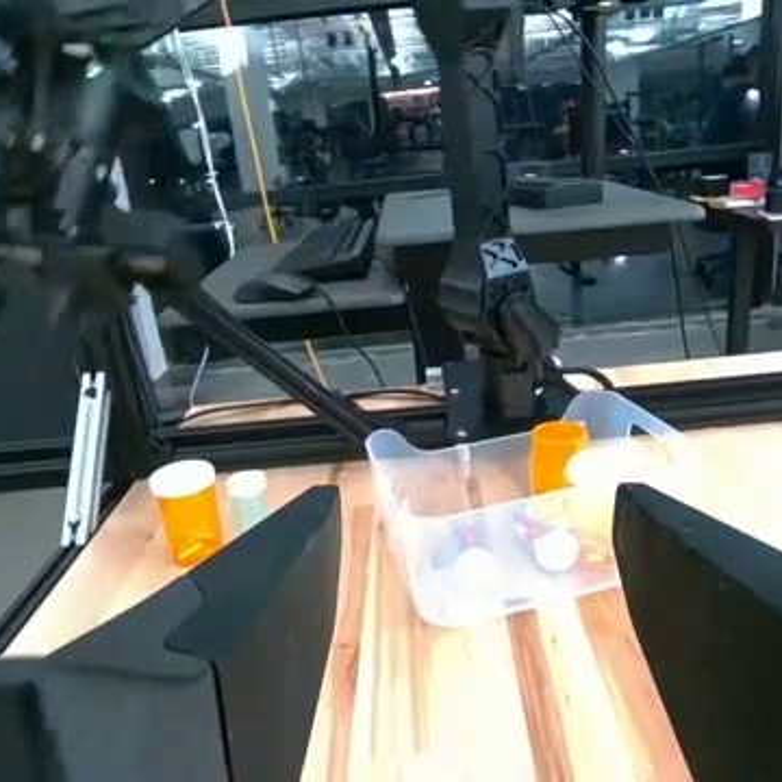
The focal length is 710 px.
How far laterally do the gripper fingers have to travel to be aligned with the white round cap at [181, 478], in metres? 0.18 metres left
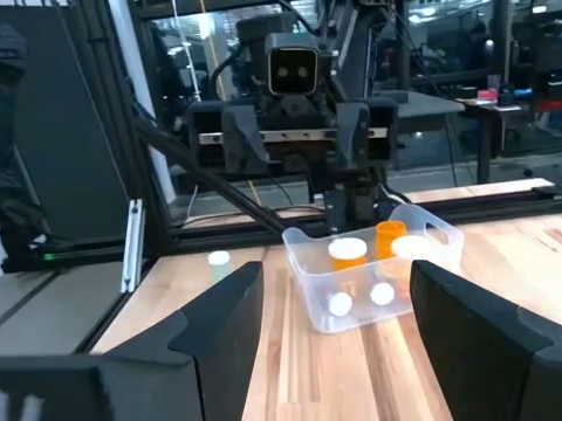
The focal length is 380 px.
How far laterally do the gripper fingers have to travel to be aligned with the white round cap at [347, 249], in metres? 0.04 metres right
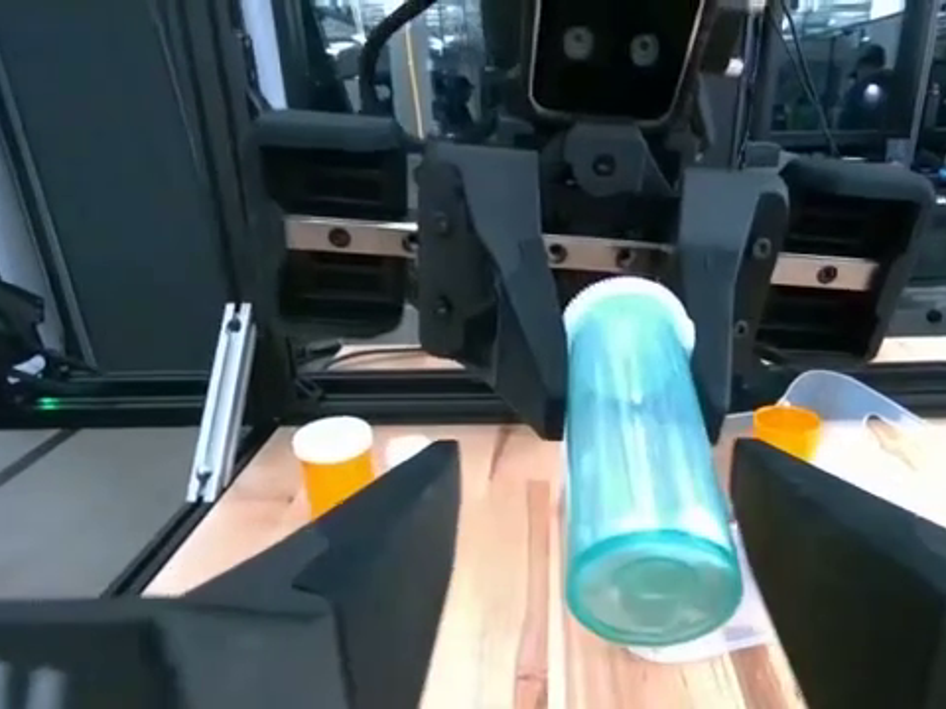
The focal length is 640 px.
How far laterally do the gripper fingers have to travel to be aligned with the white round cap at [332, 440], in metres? 0.14 metres left
